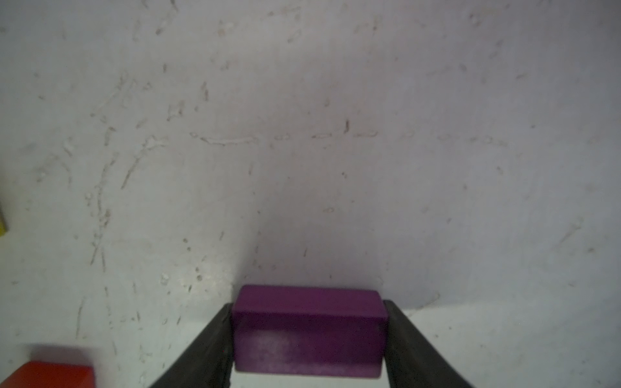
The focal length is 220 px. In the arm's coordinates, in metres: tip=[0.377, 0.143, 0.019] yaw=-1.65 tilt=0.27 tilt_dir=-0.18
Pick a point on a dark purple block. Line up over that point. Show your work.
Dark purple block: at (308, 329)
Going straight down, the gripper lands at: (307, 314)
Gap right in the image ≈ 0.001 m
Gap up in the image ≈ 0.002 m
Image right, in the arm's axes = (cos(yaw), sin(yaw)) = (cos(-1.65), sin(-1.65)) = (-0.079, -0.997)
Image up, in the arm's axes = (-sin(yaw), cos(yaw)) = (0.997, -0.079)
Move = gap right · image right + gap up · image up = 0.001 · (-0.079, -0.997) + 0.002 · (0.997, -0.079) = (0.002, -0.001) m
Goal = tip + move = (0.377, 0.143) + (0.002, -0.001) = (0.379, 0.142) m
Length of the move = √(0.002² + (-0.001)²) = 0.002 m
Lined up to begin with (within 0.02 m)? 0.002 < 0.02, so yes
